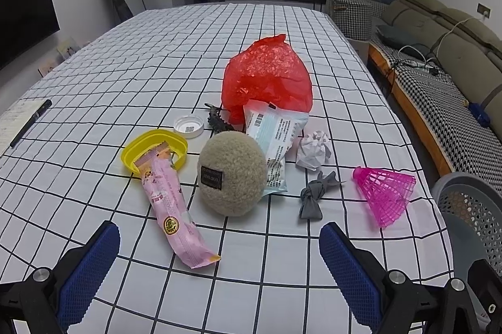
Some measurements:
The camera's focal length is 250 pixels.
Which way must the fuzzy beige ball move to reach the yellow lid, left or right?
left

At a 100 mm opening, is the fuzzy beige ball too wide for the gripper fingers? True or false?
false

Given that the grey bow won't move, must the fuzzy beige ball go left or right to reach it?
right

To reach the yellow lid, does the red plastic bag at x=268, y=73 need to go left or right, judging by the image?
left

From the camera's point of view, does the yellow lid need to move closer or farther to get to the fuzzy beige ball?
closer

